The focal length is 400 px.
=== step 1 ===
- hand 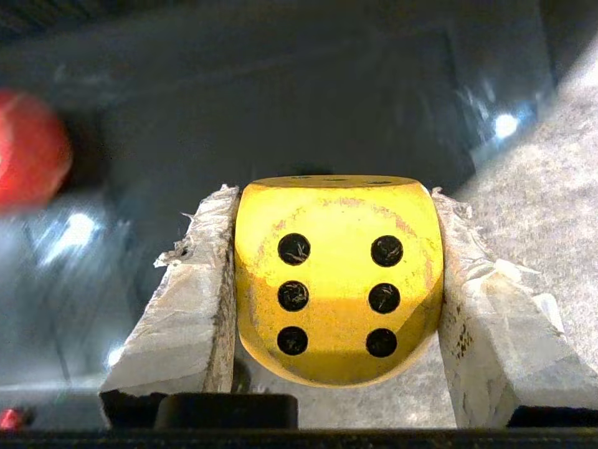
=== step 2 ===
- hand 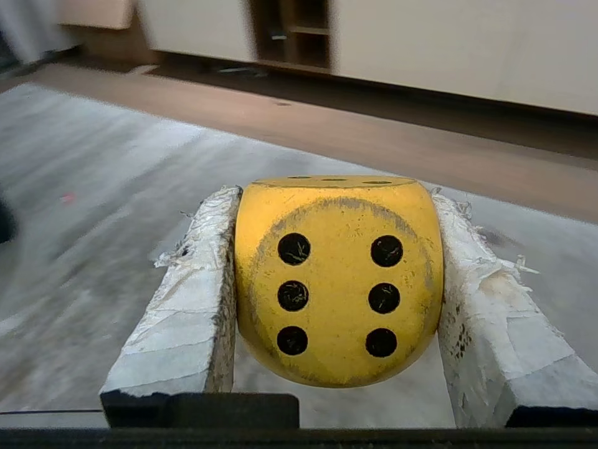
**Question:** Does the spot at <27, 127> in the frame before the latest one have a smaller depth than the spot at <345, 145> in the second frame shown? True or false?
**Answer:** True.

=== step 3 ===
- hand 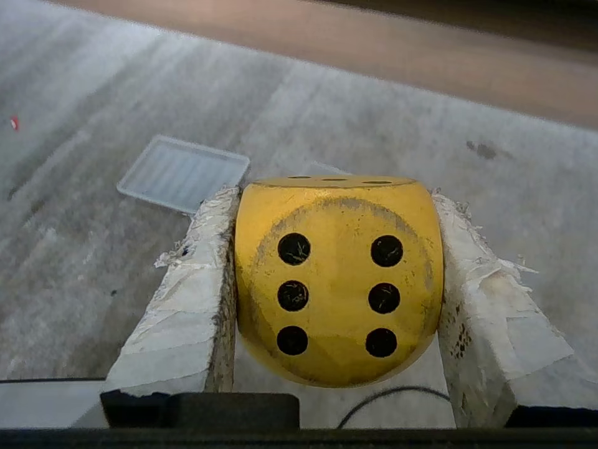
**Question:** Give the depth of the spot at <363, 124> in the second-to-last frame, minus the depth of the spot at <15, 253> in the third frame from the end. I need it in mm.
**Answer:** 1207 millimetres.

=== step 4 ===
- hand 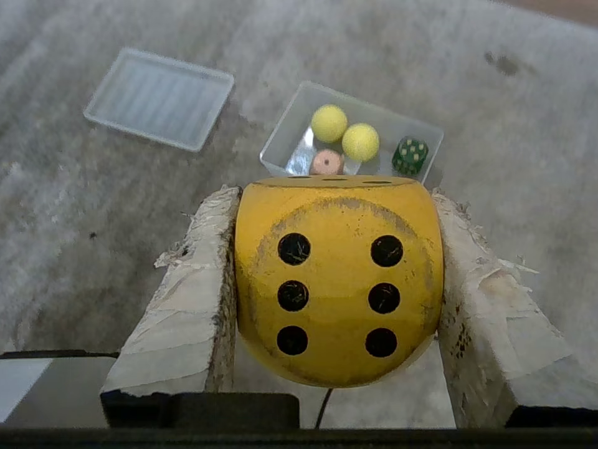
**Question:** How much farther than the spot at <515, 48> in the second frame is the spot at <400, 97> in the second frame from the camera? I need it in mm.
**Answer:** 431 millimetres.

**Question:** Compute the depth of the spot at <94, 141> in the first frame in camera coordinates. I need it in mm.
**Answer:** 243 millimetres.

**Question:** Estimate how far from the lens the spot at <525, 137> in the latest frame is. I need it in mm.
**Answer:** 753 millimetres.

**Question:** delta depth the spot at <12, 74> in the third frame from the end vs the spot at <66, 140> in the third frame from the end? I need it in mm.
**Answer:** 539 millimetres.

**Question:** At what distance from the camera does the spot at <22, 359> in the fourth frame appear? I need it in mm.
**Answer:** 411 millimetres.

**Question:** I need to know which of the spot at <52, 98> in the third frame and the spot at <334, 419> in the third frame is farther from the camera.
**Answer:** The spot at <52, 98> in the third frame.

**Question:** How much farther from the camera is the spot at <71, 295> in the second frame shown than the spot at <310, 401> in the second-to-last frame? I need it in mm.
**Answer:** 298 millimetres.

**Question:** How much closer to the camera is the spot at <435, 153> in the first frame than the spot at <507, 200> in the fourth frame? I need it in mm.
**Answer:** 472 millimetres.

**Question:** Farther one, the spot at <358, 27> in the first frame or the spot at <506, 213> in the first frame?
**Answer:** The spot at <506, 213> in the first frame.

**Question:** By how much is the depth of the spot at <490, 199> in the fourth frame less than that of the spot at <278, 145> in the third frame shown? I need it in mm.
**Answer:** 273 millimetres.

